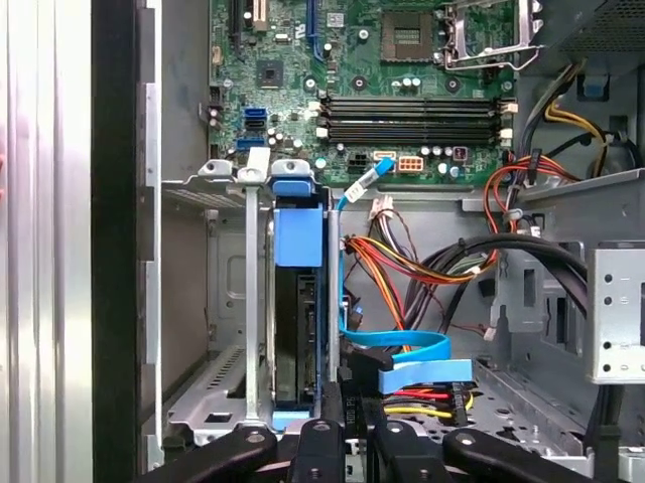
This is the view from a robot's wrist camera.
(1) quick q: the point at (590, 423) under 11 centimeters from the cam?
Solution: nope
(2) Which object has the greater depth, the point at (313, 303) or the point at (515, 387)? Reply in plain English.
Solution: I'd go with the point at (515, 387).
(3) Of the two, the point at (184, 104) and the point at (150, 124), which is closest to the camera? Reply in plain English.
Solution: The point at (150, 124), it seems.
